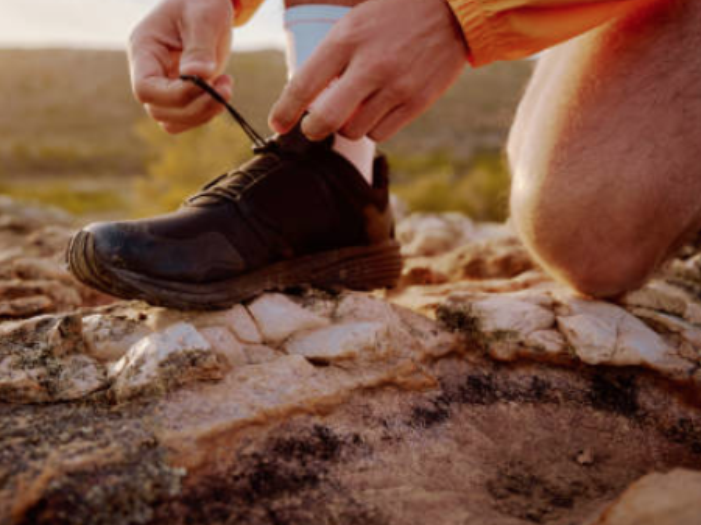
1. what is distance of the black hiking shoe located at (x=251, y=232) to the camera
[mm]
477 millimeters.
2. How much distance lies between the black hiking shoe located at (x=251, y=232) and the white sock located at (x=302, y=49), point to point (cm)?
16.7 centimeters.
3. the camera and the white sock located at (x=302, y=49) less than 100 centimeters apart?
Yes.
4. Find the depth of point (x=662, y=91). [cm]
50.1 centimeters.
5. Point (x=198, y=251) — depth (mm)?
456 millimeters.
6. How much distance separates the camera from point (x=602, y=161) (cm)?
51.5 centimeters.
